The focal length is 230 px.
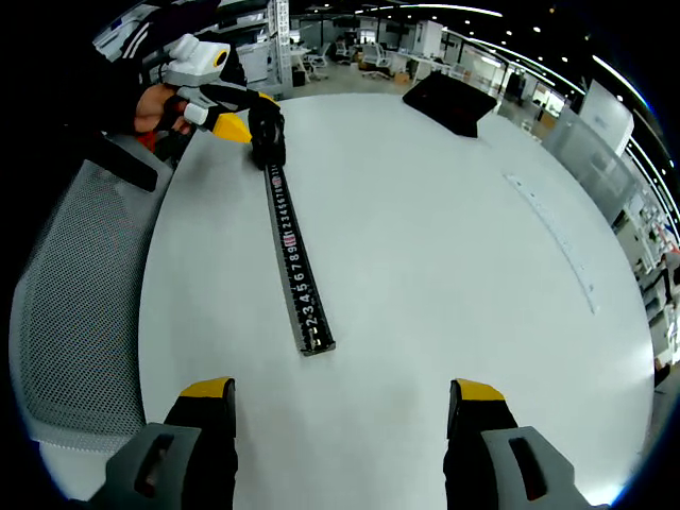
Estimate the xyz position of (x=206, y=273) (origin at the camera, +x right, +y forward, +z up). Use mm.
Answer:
(-133, 191, -3)

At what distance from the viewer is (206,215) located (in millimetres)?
231

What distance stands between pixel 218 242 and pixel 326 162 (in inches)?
6.87

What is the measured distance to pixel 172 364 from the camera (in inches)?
5.66

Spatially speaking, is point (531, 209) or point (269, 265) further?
point (531, 209)

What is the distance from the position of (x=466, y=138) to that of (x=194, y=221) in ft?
1.671

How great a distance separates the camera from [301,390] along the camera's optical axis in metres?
0.147

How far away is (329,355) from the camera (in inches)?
6.33

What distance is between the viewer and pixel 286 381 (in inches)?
5.88

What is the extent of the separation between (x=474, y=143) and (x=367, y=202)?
0.328 m

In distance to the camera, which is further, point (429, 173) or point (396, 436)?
point (429, 173)

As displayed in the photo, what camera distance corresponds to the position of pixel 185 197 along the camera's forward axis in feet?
0.825

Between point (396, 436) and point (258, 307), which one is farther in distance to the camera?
point (258, 307)

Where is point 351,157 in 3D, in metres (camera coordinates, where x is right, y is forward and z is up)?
(0.011, 0.286, 0.157)

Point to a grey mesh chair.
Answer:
[74, 308]

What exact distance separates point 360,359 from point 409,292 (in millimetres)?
71

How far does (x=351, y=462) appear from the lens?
11.9 cm

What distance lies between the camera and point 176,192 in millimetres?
258
